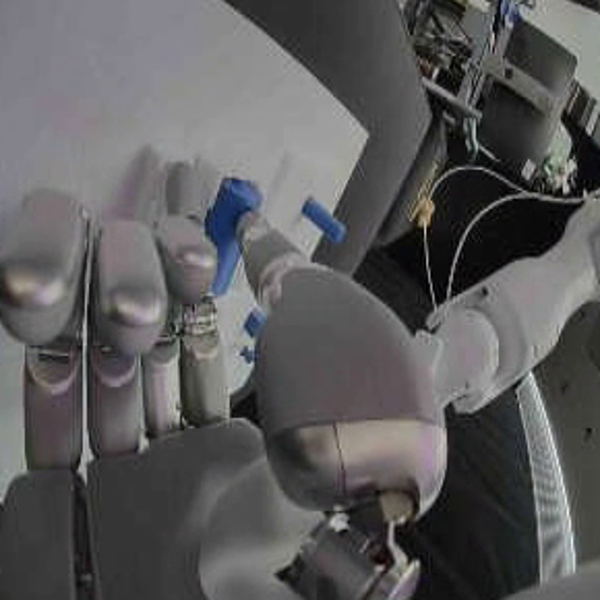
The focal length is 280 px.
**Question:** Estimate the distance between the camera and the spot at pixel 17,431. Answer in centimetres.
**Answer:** In camera coordinates, the spot at pixel 17,431 has a depth of 12 cm.

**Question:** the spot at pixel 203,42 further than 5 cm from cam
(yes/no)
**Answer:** Yes.

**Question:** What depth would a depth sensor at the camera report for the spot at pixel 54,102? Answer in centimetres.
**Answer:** Relative to the camera, the spot at pixel 54,102 sits at a depth of 6 cm.

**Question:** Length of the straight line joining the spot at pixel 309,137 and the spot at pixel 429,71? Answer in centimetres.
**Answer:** A string stretched from the spot at pixel 309,137 to the spot at pixel 429,71 would measure 141 cm.

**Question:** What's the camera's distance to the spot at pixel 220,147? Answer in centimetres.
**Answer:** Judging by eye, the spot at pixel 220,147 is 15 cm from the camera.

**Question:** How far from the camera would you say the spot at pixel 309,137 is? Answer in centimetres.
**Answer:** From the lens, the spot at pixel 309,137 is about 21 cm away.

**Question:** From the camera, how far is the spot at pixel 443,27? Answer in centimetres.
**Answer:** The spot at pixel 443,27 is at a depth of 102 cm.

